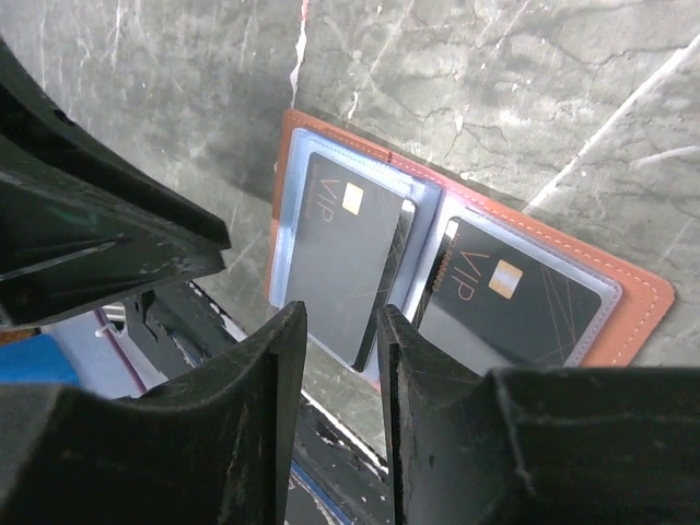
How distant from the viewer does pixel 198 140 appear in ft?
0.844

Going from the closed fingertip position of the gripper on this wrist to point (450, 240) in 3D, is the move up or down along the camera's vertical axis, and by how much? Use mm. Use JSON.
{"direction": "up", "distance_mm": 24}

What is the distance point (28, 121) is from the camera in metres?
0.159

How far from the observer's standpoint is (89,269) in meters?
0.168

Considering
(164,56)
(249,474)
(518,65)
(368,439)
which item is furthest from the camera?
(164,56)

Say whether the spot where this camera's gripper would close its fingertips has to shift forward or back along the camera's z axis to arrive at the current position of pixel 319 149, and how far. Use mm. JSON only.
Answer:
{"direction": "forward", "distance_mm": 28}

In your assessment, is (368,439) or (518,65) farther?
(368,439)

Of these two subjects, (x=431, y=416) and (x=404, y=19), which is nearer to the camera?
(x=431, y=416)

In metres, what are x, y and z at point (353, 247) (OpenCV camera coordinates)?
(-0.002, -0.005, 0.178)

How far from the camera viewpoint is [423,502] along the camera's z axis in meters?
0.072

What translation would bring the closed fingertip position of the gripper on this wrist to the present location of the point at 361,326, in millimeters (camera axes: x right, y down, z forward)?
(5, 12, 38)

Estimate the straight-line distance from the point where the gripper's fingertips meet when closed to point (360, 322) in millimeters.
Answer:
40

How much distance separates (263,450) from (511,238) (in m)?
0.094

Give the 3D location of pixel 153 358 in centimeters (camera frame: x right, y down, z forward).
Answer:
(-18.6, 9.0, 38.8)

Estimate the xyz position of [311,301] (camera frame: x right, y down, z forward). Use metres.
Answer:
(-0.022, 0.020, 0.206)

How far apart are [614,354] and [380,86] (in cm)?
12.1

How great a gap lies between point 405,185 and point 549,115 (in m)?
0.052

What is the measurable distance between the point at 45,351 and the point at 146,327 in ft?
1.383

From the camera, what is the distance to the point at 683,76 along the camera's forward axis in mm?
104

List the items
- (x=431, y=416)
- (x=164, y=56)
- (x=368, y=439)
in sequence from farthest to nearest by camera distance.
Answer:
(x=164, y=56), (x=368, y=439), (x=431, y=416)

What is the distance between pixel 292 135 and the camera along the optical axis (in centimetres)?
18.9

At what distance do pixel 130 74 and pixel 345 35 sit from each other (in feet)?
0.663

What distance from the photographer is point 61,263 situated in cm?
16.4

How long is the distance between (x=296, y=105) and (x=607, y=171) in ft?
0.430

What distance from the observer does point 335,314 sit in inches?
7.74

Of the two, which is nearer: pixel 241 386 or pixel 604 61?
pixel 241 386

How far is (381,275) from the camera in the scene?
0.567 ft
